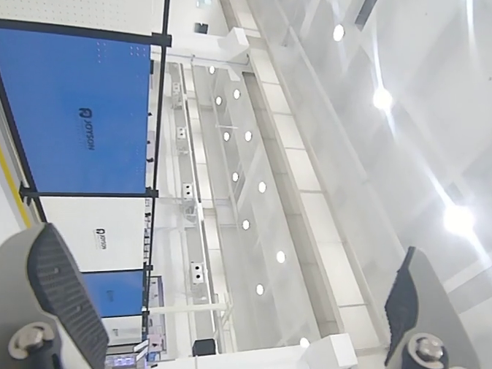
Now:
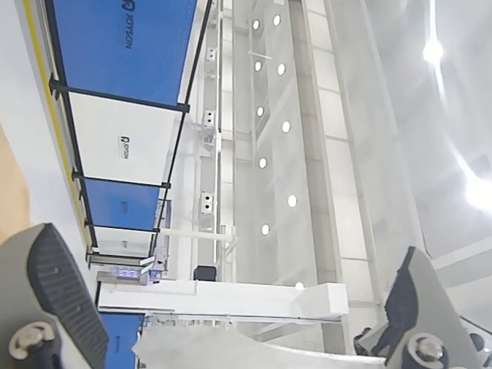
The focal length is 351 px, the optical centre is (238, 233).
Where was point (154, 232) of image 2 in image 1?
[144, 315]
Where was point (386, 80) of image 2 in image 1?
[345, 131]
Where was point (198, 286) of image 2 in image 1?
[198, 362]
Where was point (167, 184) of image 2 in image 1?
[149, 266]
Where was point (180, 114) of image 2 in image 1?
[150, 199]
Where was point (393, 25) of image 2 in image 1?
[340, 82]
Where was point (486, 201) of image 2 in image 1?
[463, 227]
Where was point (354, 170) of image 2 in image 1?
[333, 218]
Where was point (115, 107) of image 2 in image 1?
[86, 203]
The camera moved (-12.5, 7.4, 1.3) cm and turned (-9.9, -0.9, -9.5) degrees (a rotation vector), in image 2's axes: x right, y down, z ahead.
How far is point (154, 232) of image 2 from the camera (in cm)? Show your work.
Match in image 1: (144, 315)
Lens distortion: small
Corrected for the turn = (144, 315) rotated by (9.9, 0.9, 9.5) degrees = (145, 237)
Parallax in x = 145 - 154 = -9 px, too small to triangulate
Depth ≈ 516.5 cm
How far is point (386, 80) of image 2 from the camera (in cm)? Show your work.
Match in image 1: (345, 131)
Lens distortion: small
Corrected for the turn = (345, 131) rotated by (9.9, 0.9, 9.5) degrees = (380, 82)
Parallax in x = 380 - 386 = -6 px, too small to triangulate
Depth ≈ 620.1 cm
